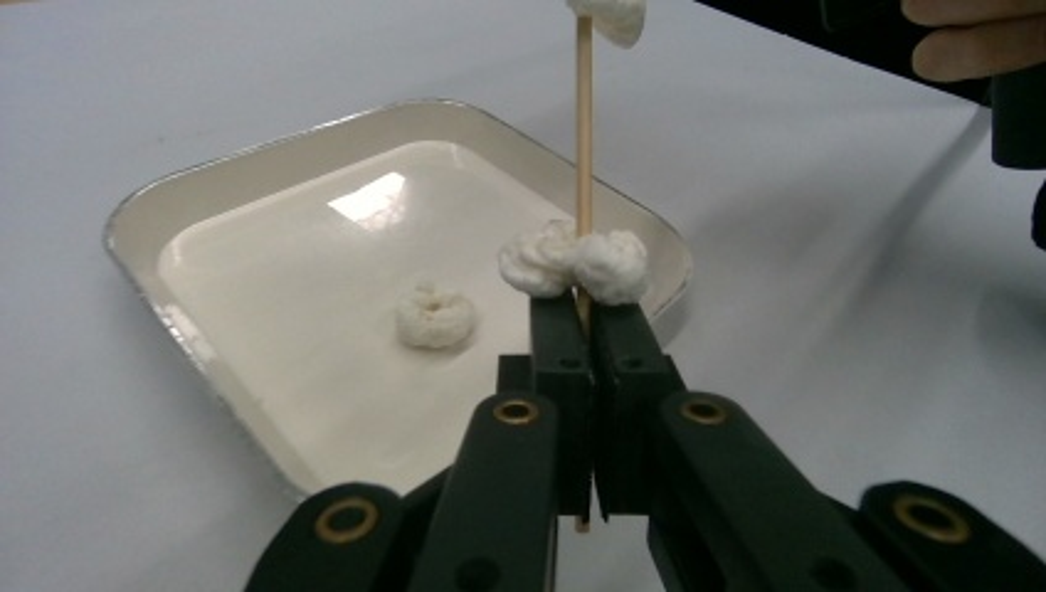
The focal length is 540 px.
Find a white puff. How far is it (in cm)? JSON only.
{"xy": [432, 312], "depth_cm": 16.2}
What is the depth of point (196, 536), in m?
0.123
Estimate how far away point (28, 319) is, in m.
0.158
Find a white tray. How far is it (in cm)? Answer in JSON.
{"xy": [275, 242], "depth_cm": 19.0}
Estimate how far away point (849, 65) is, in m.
0.394
